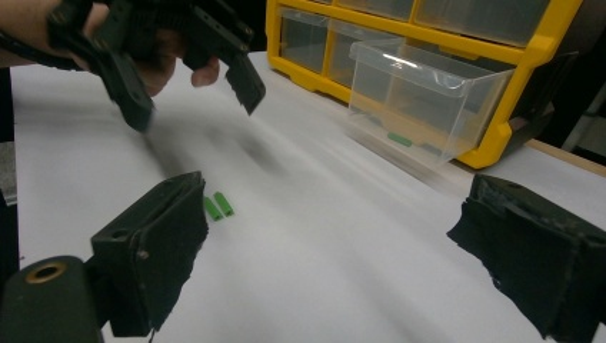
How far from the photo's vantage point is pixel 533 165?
13.74 inches

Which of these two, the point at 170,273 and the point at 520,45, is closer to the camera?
the point at 170,273

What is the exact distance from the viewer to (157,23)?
0.228m

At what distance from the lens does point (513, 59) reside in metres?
0.264

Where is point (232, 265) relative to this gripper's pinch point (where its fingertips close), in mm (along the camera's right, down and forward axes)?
(-53, 52, 81)

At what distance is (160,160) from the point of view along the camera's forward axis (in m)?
0.282

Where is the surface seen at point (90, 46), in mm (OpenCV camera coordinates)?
(-122, -72, 178)

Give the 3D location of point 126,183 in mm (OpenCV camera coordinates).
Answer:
(-142, 10, 250)

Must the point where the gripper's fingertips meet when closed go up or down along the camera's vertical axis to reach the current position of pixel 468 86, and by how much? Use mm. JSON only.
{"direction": "up", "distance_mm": 69}

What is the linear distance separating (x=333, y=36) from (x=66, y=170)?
1.152 feet

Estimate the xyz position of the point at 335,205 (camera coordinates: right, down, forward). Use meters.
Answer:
(0.027, 0.028, 0.253)

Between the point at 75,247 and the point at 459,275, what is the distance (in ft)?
0.808

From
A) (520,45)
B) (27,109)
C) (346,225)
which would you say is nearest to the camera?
(346,225)

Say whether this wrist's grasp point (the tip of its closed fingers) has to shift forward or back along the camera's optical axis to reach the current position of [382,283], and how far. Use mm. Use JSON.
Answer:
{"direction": "forward", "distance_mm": 80}

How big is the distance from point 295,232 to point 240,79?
119 millimetres

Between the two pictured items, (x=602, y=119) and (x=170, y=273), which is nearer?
(x=170, y=273)

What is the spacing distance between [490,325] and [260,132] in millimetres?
266

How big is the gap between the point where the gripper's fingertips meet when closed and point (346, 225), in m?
0.129

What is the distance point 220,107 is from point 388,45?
0.213 m

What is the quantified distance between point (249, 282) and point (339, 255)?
0.204 ft

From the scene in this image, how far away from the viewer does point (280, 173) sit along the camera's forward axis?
284 millimetres

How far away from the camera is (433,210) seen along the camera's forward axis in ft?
0.853

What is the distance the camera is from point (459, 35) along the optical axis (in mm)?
300

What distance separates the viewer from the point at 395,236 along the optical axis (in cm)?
22.9

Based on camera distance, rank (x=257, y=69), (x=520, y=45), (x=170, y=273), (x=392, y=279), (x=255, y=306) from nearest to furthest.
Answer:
(x=170, y=273), (x=255, y=306), (x=392, y=279), (x=520, y=45), (x=257, y=69)

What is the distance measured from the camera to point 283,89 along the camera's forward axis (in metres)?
0.477
